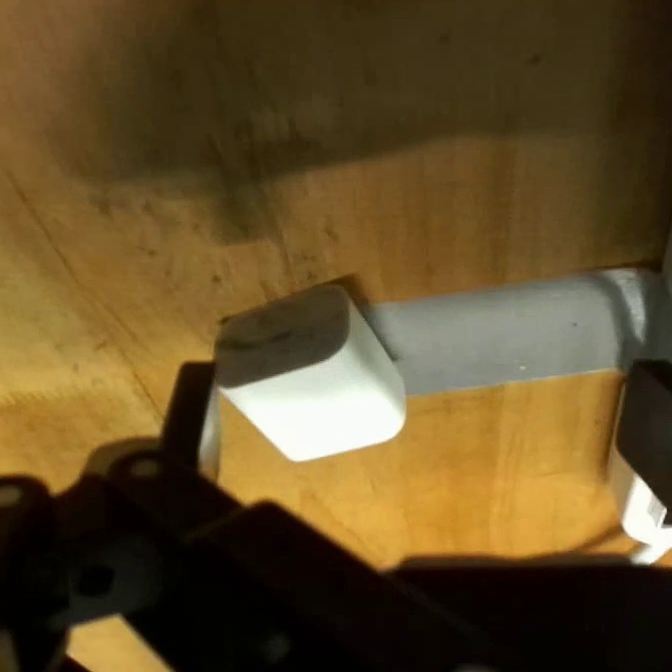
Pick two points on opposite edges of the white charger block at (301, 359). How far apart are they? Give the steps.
Actual size ≈ 4.9 cm
Endpoints: (279, 299), (336, 452)
Size in pixels = √((336 - 279)² + (452 - 299)²) = 163 px
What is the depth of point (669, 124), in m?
0.165
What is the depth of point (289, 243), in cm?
19.3
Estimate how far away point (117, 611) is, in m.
0.116
